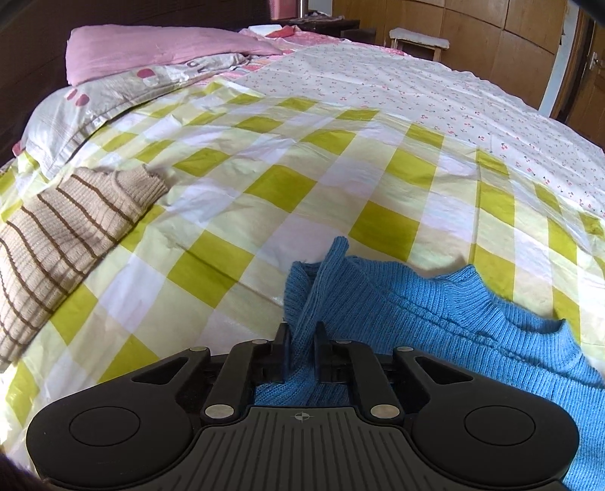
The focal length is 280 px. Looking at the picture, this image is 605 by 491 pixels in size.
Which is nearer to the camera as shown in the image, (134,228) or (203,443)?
(203,443)

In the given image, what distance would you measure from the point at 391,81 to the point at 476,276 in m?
0.572

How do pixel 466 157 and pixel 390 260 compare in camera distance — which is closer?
pixel 390 260

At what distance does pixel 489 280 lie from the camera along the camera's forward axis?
0.215 m

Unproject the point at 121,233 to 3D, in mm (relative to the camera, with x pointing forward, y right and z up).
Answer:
(240, -182, 28)

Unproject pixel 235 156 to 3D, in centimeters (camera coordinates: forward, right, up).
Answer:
(31.3, -8.1, 12.4)

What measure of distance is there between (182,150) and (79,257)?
0.195m

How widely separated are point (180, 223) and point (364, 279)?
17.3 cm

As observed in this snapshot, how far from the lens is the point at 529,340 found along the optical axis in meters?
0.162

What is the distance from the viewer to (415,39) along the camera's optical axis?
4.075 feet

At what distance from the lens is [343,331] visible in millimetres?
158

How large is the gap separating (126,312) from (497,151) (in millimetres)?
564

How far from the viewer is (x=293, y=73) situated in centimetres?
58.1

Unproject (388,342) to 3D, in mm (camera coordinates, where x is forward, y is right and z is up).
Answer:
(156, 50, -48)

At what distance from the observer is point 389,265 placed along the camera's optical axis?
0.207 m

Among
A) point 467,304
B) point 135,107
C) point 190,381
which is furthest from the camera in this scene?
point 135,107

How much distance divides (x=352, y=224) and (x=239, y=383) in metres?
0.204

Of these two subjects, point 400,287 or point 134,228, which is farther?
point 134,228

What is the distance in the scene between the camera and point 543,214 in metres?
0.268

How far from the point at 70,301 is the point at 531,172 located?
0.665 meters

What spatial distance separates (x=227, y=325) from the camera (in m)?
0.197

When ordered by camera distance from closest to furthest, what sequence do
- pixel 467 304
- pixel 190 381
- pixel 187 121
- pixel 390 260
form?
pixel 190 381 < pixel 467 304 < pixel 390 260 < pixel 187 121

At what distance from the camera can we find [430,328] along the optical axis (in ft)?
0.578
